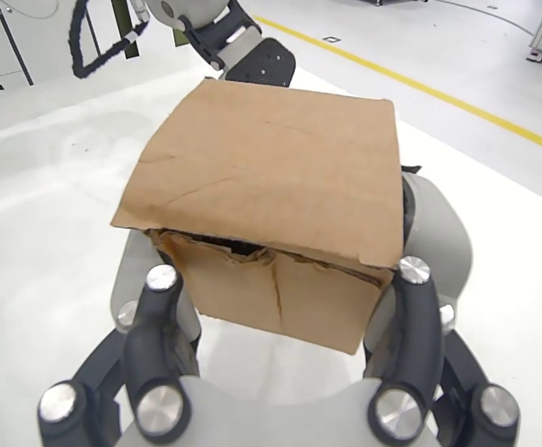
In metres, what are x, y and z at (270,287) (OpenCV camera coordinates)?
(-0.001, 0.020, 0.101)

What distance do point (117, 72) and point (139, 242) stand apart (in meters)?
0.498

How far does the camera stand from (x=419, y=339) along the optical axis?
0.069 m

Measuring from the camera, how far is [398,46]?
2235 mm

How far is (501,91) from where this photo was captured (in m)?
1.787

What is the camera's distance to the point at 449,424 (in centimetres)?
7.6

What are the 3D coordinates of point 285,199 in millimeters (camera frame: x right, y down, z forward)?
(3, -6, 86)

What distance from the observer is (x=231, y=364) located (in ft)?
0.710

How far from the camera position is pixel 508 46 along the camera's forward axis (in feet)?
7.576

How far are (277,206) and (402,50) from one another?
263.1 cm

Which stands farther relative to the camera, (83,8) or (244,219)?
(83,8)

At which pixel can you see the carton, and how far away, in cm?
[270,213], 8.4 cm

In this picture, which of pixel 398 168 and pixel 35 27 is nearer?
pixel 398 168

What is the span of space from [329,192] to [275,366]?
16.5cm

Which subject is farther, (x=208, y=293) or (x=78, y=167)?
(x=78, y=167)

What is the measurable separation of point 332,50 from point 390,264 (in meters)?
2.485

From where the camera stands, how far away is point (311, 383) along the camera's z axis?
20.8 centimetres

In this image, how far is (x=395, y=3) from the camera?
3023mm
